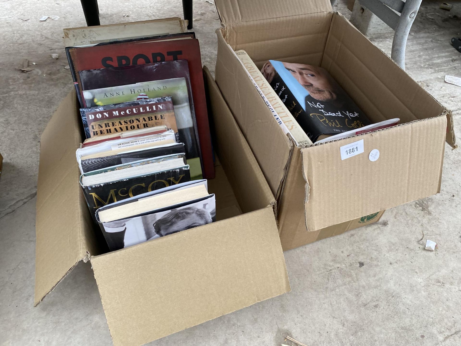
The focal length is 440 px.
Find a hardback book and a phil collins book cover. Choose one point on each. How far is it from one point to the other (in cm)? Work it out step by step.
Hardback book: pixel (150, 56), depth ~ 76.0 cm
Phil collins book cover: pixel (314, 98), depth ~ 79.2 cm
Gap across the image ~ 29.7 cm
Depth gap = 79.2 - 76.0 = 3.2 cm
Total distance = sqrt(gap across the image**2 + depth gap**2) = sqrt(29.7**2 + 3.2**2) = 29.9 cm
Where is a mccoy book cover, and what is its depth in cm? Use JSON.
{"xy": [132, 187], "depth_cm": 65.9}
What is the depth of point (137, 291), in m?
0.59
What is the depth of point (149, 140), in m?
0.67
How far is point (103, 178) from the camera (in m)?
0.63
